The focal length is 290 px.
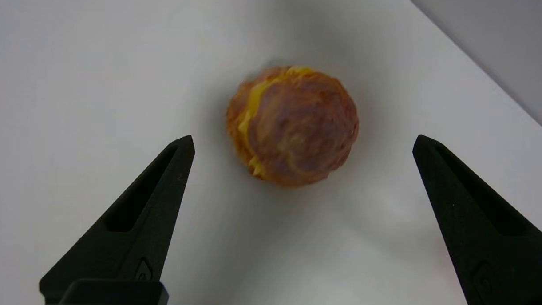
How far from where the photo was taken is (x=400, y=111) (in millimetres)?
214

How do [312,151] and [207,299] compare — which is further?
[207,299]

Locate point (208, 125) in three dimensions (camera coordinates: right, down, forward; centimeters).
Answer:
(-4.6, -2.0, 21.3)

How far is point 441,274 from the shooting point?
20.4 centimetres

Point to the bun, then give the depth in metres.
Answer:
(293, 126), 0.145 metres

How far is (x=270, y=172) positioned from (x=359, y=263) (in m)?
0.106

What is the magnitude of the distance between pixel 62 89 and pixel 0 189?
0.271 feet

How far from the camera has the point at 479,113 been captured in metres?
0.214

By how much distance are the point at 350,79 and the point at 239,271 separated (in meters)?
0.162

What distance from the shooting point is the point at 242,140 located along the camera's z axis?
0.161 m

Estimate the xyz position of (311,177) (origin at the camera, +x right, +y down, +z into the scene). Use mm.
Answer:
(22, 14, 153)

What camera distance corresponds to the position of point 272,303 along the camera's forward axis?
201 mm

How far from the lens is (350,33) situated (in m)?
0.219

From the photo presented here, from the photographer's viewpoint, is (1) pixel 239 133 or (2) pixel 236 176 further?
(2) pixel 236 176

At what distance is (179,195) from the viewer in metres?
0.105

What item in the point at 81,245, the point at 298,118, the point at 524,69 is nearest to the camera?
the point at 81,245

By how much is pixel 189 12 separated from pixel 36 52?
11.7 cm

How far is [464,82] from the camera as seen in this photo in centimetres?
21.5
